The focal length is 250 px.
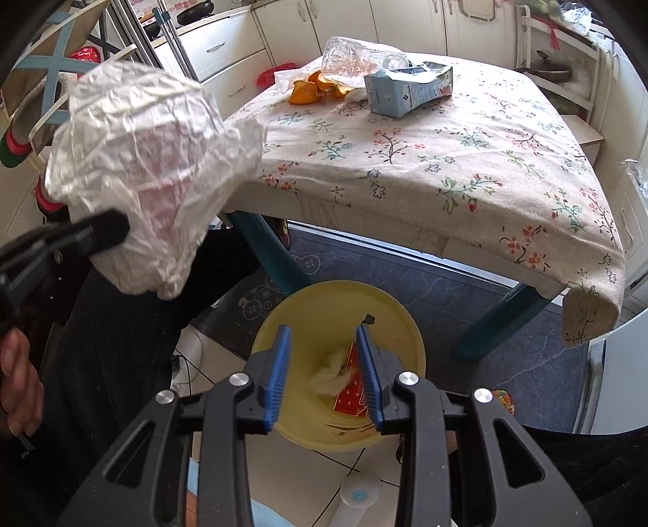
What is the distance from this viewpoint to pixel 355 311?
380mm

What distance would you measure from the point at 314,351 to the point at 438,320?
0.922 feet

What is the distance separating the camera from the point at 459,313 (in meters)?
0.503

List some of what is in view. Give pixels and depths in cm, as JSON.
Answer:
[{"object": "dark mat", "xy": [486, 292], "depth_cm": 50.8}, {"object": "yellow bin", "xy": [389, 300], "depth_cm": 30.4}, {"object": "red packet", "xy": [351, 399], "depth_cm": 44.8}]

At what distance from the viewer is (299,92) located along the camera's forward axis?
0.260 metres

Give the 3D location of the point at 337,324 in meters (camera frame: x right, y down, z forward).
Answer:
(0.024, 0.093, 0.427)

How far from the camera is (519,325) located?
252 millimetres

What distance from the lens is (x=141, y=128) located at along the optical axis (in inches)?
3.19

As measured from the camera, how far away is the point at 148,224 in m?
0.103

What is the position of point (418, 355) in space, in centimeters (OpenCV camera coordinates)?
(10.7, 9.6, 25.8)

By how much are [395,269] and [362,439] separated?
0.435 metres

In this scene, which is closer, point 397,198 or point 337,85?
point 397,198

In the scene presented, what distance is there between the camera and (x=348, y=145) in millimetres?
194

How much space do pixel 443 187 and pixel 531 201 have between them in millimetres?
68

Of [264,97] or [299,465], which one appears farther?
[299,465]

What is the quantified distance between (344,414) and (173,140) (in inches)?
19.66

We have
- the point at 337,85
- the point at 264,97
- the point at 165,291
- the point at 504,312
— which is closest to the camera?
the point at 165,291

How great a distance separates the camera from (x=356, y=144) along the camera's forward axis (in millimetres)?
193
